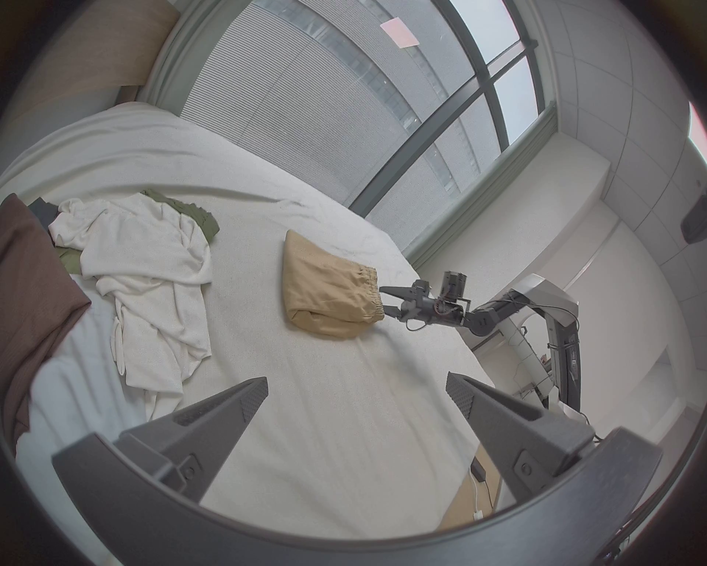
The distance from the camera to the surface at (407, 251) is 1.86 meters.
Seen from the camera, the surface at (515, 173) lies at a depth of 1.46 meters.
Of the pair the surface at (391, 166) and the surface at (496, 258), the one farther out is the surface at (496, 258).
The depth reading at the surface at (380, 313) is 0.43 meters.
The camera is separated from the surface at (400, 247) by 1.87 meters.
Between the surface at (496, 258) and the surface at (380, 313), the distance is 1.84 meters.
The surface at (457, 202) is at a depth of 1.59 meters.
